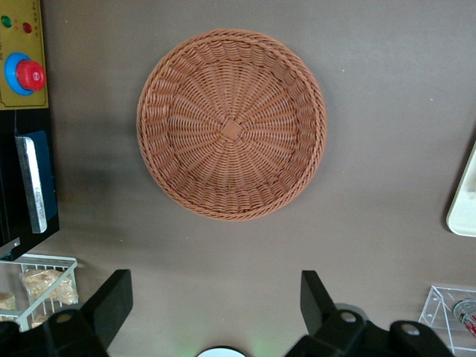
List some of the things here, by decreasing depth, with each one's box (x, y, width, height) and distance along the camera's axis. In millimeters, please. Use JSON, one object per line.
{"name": "white wire basket", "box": [0, 254, 77, 78], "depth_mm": 629}
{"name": "white wire basket", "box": [419, 286, 57, 71], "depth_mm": 592}
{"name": "packaged bread", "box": [20, 269, 58, 36], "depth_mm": 589}
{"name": "round wicker basket", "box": [137, 29, 190, 192], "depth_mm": 482}
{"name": "yellow black control box", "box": [0, 0, 48, 110], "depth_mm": 410}

